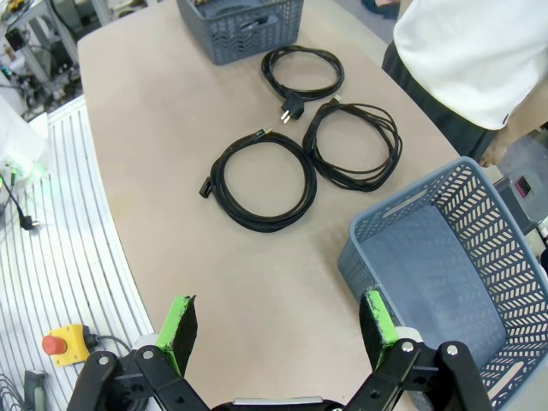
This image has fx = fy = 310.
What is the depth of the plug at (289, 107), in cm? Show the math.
Physical span ≈ 3.6 cm
Endpoints: (282, 107), (303, 109)
Span in the image = √((303 - 282)² + (109 - 107)²) = 21 px
Distance = focal length × physical span / span in the image = 310 × 3.6 / 21 = 53.1 cm
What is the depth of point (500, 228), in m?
0.351
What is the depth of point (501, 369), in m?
0.316
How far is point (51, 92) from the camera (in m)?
1.347
